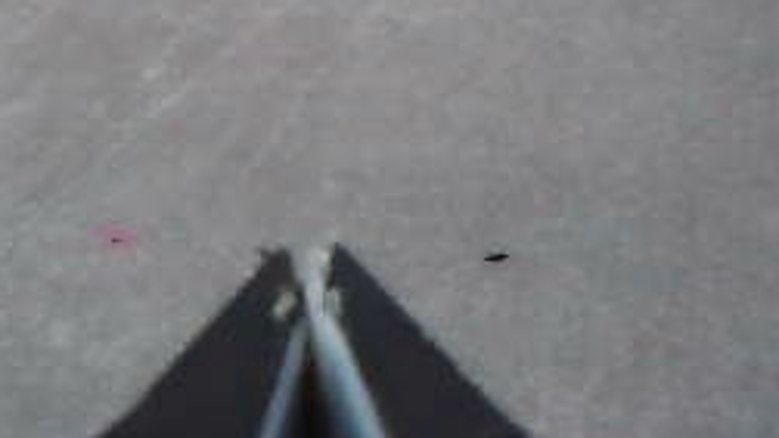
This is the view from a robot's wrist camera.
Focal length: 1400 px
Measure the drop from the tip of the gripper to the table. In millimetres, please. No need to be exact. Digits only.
125

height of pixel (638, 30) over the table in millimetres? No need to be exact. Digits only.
0

